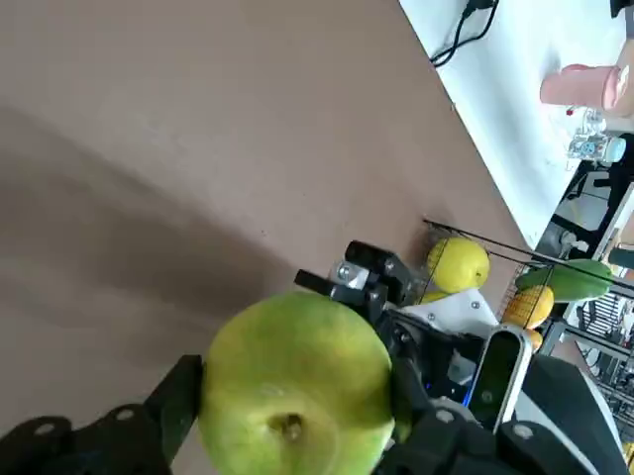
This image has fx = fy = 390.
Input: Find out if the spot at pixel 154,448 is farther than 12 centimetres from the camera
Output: no
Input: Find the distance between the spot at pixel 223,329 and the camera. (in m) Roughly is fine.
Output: 0.15 metres
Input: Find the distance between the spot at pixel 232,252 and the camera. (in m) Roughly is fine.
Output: 0.50 metres
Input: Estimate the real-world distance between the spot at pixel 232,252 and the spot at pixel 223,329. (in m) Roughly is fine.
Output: 0.37 metres
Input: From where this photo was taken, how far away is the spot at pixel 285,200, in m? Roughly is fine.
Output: 0.54 metres
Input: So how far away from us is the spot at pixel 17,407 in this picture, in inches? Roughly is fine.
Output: 16 inches
